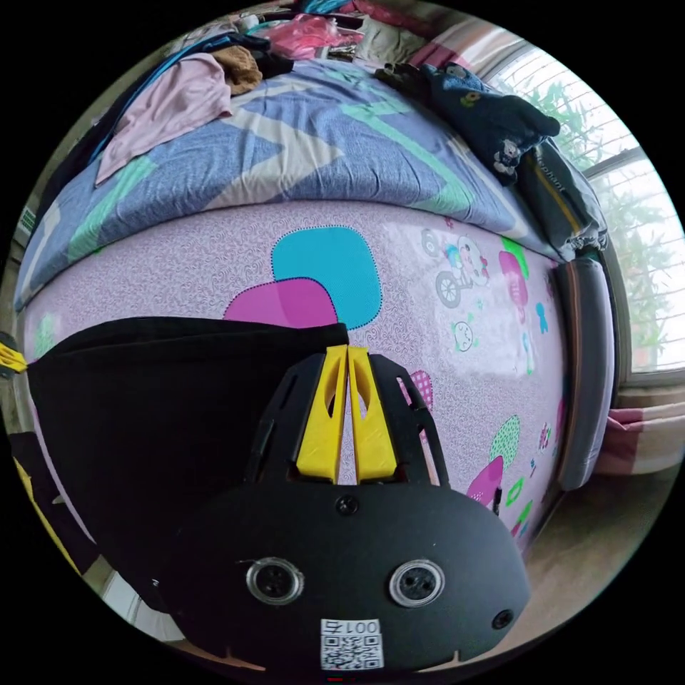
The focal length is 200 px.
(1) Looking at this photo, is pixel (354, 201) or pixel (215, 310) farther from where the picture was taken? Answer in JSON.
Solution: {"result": "pixel (354, 201)"}
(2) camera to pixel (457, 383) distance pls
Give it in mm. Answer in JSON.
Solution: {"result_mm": 290}
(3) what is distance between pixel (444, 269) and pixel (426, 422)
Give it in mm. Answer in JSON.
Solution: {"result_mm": 300}
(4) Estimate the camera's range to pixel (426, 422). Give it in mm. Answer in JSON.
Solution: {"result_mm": 73}
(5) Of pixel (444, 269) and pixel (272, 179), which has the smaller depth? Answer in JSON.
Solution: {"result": "pixel (272, 179)"}
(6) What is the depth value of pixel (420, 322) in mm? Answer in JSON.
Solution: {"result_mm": 268}
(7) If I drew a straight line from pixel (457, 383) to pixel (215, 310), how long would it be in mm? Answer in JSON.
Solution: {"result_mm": 349}
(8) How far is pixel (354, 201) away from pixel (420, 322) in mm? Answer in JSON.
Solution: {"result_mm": 202}
